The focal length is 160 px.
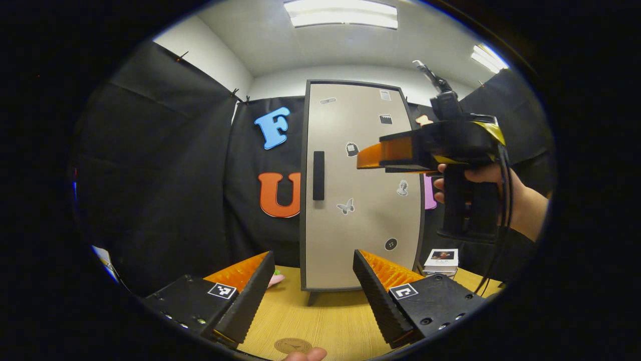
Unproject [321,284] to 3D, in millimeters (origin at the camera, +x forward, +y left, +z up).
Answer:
(416, -9, -369)

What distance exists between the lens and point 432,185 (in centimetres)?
91.0

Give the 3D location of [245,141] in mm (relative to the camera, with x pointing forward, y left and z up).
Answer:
(1001, 513, 323)

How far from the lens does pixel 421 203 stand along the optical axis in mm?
426

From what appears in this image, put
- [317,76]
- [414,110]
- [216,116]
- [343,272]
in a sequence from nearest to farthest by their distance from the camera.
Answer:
[343,272]
[216,116]
[414,110]
[317,76]

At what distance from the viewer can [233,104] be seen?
957 mm

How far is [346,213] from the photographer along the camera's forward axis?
0.44 meters

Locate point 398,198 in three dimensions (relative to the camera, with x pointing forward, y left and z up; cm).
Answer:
(43.4, -23.9, -5.7)

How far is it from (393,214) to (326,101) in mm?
476

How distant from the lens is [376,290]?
80 millimetres

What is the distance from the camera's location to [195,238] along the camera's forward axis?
2.160 feet

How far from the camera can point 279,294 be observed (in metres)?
0.50

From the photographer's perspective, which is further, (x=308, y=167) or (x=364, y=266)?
(x=308, y=167)

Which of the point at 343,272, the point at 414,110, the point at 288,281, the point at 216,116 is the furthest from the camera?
the point at 414,110

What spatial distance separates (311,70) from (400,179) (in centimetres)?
204.5

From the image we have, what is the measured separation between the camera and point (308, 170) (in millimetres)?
464

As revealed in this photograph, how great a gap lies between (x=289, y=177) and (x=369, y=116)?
0.63 m

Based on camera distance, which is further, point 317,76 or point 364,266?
point 317,76

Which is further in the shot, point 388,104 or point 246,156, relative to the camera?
point 246,156

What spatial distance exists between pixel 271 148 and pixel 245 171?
0.781 ft

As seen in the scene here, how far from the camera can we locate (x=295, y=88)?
5.147ft

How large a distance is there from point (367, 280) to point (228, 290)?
0.333 ft

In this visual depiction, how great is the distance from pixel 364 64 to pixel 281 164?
6.223 feet
